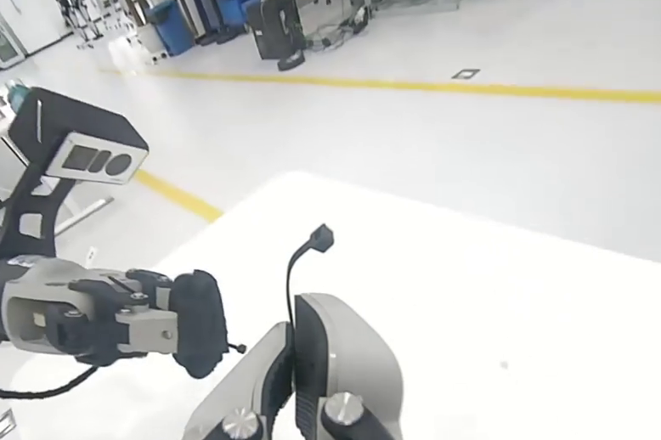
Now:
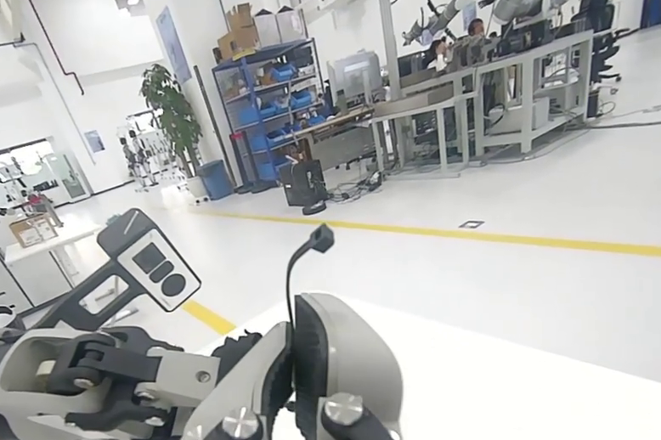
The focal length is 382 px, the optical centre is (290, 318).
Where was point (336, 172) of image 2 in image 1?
[314, 10]
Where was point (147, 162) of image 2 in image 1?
[83, 6]
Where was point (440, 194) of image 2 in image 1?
[435, 35]
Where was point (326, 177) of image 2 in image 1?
[303, 17]
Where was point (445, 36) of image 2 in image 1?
out of view
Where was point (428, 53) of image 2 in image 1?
out of view
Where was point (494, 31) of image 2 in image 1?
out of view
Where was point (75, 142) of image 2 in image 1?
out of view
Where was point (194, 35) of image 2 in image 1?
out of view
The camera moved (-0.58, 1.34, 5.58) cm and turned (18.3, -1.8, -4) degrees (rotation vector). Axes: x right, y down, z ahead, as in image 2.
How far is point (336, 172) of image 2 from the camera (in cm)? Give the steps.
Same point in image 1: (314, 10)
Lens distortion: small
Corrected for the turn = (314, 10) rotated by (-18.3, 1.8, 4) degrees = (335, 176)
Shift in y = 176 - 172 = 4 px, too small to triangulate
Depth by eye: about 426.5 cm
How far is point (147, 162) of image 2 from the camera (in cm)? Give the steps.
Same point in image 1: (83, 6)
Lens distortion: small
Corrected for the turn = (83, 6) rotated by (-18.3, 1.8, 4) degrees = (147, 164)
Shift in y = 164 - 162 = 2 px, too small to triangulate
Depth by eye: about 593.5 cm
